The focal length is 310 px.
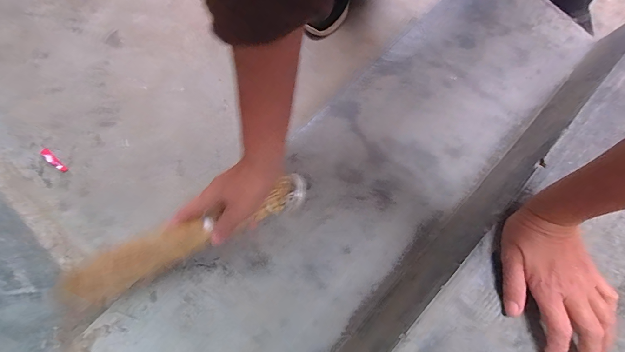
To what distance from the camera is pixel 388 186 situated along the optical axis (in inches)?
18.95

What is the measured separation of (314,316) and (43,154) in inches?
24.45

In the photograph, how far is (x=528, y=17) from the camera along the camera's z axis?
23.08 inches

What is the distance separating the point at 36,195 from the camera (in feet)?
1.928

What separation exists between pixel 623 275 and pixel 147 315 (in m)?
0.585

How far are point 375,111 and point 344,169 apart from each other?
117 mm

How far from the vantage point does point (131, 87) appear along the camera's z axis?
0.662 m

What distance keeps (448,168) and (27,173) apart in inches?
31.07

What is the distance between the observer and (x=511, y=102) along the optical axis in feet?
1.742

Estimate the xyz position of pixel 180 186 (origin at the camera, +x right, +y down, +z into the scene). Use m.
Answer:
(-0.268, 0.020, 0.623)

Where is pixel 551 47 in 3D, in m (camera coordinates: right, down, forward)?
(0.441, -0.237, 0.565)

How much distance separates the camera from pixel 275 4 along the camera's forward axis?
0.769 ft

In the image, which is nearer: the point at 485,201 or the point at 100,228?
the point at 485,201

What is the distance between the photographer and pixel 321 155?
49.0cm

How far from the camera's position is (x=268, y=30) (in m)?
0.245

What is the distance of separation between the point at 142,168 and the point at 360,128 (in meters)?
0.445

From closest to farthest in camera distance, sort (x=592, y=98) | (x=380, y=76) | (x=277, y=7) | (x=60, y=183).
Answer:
1. (x=277, y=7)
2. (x=592, y=98)
3. (x=380, y=76)
4. (x=60, y=183)

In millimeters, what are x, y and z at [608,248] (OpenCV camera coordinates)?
(334, 81, 346)

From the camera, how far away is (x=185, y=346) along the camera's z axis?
415 mm

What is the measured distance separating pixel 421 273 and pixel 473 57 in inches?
15.74

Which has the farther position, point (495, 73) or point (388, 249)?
point (495, 73)

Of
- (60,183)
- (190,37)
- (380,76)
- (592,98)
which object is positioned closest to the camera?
(592,98)

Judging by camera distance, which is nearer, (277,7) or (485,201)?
(277,7)
